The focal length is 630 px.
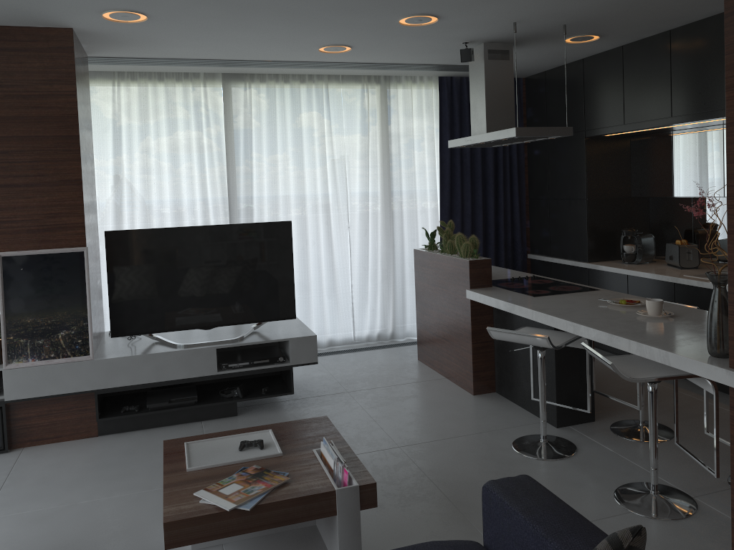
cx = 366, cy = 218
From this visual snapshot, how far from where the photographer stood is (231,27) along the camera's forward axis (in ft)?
13.2

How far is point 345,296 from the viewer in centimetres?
601

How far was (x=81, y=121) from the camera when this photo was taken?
4038mm

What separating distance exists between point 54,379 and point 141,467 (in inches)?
33.1

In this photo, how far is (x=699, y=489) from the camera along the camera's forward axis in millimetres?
3016

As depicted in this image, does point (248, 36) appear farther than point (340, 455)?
Yes

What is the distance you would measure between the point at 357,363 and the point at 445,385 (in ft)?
3.18

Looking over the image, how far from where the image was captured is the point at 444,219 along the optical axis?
623cm

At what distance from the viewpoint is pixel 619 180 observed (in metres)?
5.66

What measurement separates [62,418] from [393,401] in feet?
7.02

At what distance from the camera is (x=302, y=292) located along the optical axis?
5.87 m

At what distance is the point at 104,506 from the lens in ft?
10.1

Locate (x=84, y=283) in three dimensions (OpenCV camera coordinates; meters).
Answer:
(-1.75, 0.40, 3.93)

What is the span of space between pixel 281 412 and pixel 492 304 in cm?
160

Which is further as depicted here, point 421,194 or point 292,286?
point 421,194

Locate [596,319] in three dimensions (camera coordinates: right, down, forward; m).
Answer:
(1.20, 0.53, 3.32)

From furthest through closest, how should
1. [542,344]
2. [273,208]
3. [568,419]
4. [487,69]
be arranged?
[273,208]
[487,69]
[568,419]
[542,344]

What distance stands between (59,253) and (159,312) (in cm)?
73

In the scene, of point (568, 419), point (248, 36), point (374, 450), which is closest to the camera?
point (374, 450)

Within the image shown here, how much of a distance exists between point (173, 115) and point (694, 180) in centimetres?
433

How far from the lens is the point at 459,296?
4608 mm

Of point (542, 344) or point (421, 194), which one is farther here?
point (421, 194)

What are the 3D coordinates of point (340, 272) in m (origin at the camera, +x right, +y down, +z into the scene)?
(-0.25, 0.51, 6.00)
